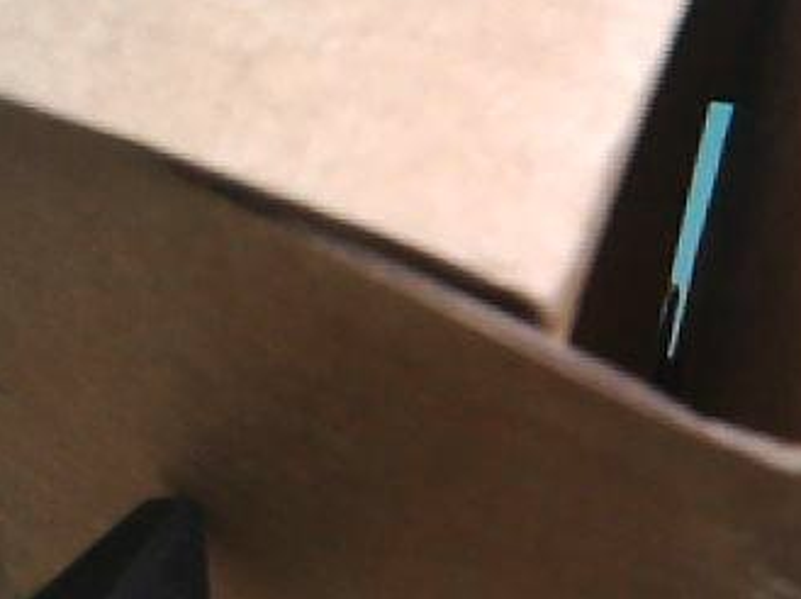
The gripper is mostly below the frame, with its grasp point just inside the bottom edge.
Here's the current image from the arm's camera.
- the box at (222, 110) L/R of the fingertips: left
